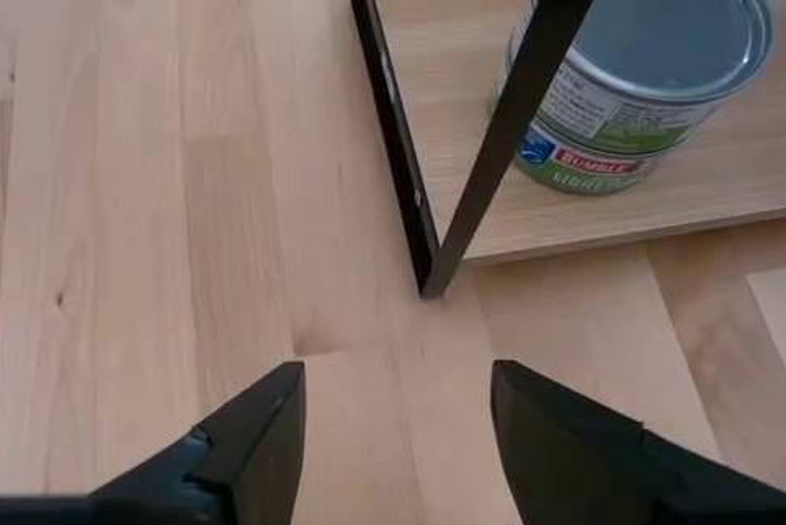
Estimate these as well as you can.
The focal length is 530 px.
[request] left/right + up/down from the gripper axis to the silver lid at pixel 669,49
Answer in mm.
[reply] 103mm to the right / 70mm up
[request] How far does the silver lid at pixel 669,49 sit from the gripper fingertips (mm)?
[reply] 165mm
